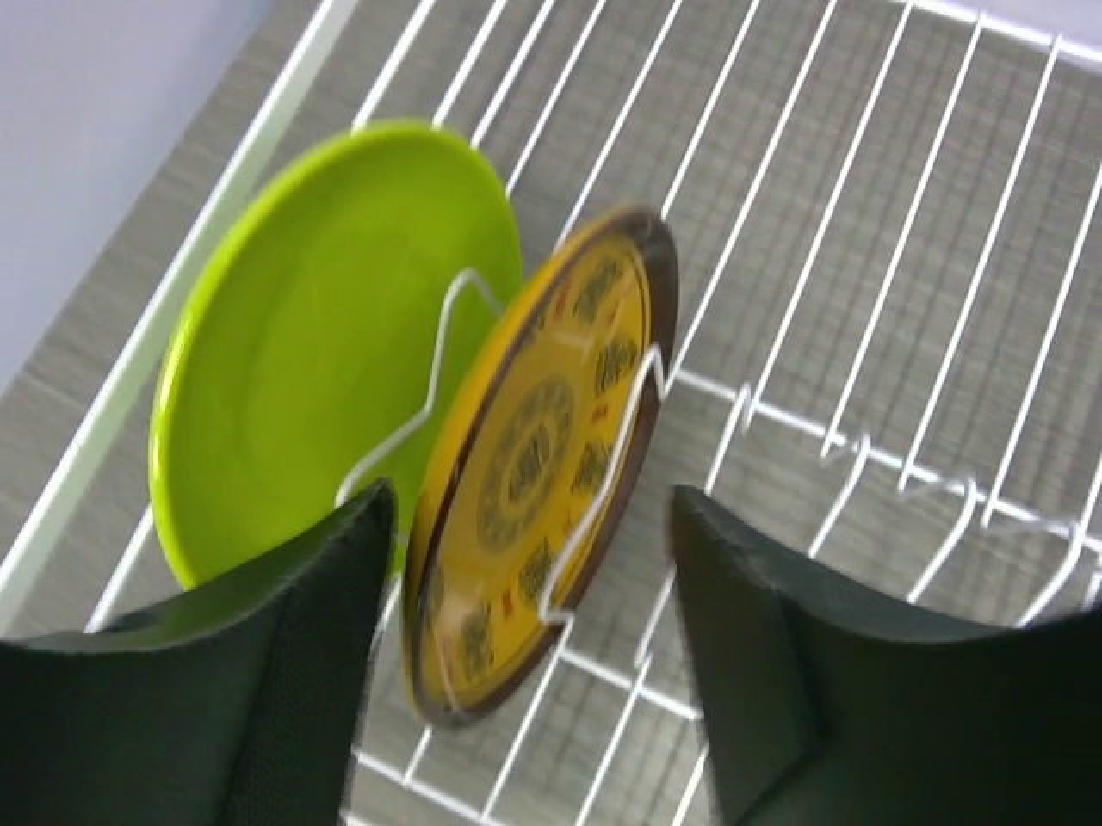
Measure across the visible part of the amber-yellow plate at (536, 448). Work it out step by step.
Real size: about 13.8 cm
Edge pixels: (434, 723), (637, 205)
Size in pixels = sqrt((637 - 434)^2 + (723 - 205)^2) = 556 px
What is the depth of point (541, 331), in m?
0.175
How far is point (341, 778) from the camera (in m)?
0.109
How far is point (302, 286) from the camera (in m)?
0.165
